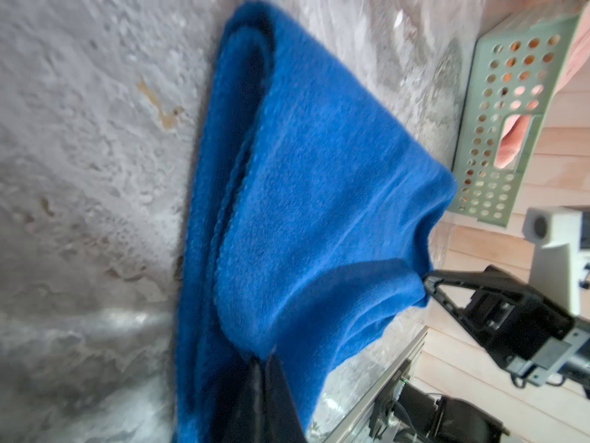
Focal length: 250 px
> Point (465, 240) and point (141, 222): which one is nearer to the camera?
point (141, 222)
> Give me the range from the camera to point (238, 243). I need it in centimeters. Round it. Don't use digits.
nine centimetres
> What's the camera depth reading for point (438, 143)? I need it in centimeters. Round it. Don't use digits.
thirty-two centimetres
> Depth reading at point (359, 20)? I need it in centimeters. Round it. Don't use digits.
thirteen centimetres
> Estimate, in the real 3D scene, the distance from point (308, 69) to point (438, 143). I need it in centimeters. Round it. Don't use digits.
twenty-nine centimetres
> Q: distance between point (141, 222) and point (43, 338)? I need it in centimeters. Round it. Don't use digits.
four centimetres
